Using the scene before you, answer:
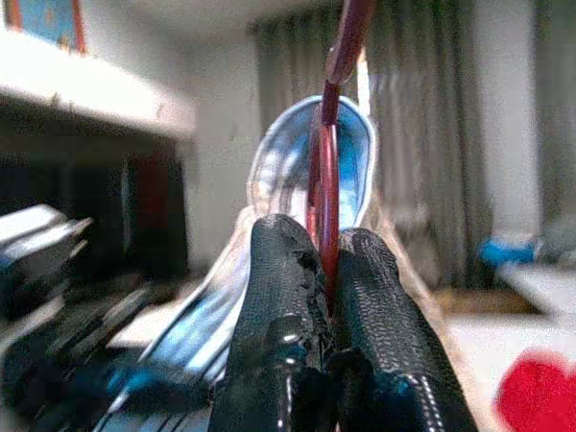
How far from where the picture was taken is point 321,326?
0.207ft

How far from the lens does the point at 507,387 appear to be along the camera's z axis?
1.862ft

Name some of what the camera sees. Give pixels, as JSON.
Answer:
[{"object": "dark red hanger", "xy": [331, 128]}]

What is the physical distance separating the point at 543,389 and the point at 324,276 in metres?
0.621

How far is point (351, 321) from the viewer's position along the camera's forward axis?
0.218 feet

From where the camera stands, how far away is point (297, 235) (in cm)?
8.1

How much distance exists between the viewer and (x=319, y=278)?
0.244ft

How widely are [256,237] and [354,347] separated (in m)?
0.031

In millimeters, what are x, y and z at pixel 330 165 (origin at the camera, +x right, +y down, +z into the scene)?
(11, -12, 94)

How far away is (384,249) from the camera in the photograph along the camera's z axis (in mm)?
86

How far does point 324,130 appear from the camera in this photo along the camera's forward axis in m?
0.095

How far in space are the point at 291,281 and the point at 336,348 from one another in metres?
0.014

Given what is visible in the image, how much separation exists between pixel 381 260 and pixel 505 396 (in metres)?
0.601

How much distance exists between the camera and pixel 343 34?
0.075m

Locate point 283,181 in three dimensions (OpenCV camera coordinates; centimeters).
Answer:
(-0.2, -1.6, 18.2)
